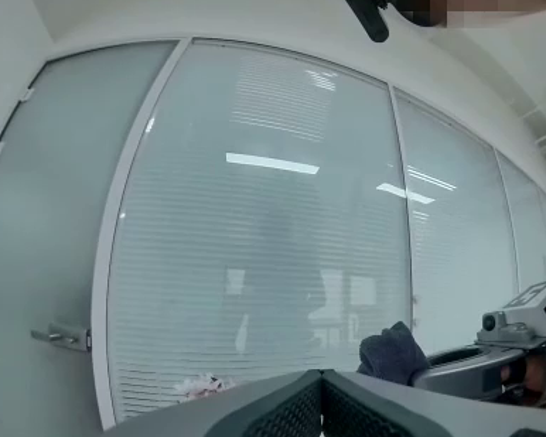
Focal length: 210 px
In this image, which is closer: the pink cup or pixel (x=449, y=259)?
I don't see the pink cup anywhere in the frame.

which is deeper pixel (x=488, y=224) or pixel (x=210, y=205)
Pixel (x=488, y=224)

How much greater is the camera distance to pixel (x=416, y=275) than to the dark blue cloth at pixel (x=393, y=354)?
Roughly 562 millimetres

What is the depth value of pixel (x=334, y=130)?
Roughly 869 millimetres

